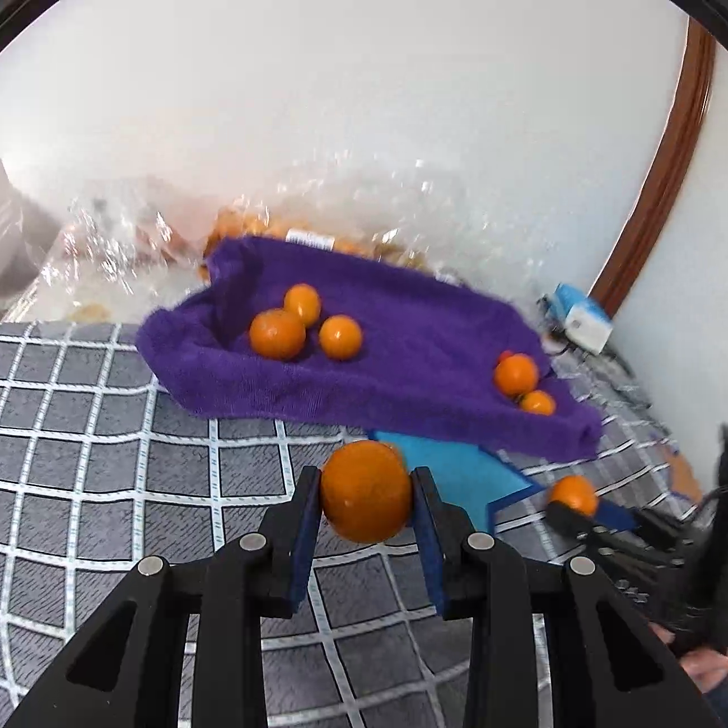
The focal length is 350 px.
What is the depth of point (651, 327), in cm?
51.9
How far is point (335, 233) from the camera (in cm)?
39.1
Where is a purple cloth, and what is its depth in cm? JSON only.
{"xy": [419, 377], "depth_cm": 28.8}
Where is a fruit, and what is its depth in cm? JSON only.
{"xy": [365, 486], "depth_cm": 10.1}
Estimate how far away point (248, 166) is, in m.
0.37
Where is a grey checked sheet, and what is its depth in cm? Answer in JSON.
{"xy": [98, 453], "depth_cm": 15.5}
